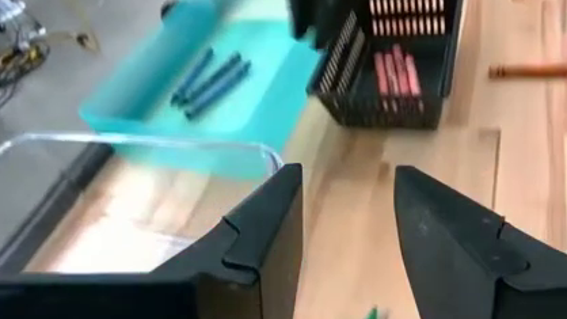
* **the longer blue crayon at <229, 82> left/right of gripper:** Left
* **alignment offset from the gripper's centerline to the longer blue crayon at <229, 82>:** Left: 3.9 inches, down: 3.2 inches
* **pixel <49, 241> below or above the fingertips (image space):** Below
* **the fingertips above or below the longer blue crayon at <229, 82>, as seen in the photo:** Below
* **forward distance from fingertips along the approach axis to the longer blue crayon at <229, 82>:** 14.1 inches
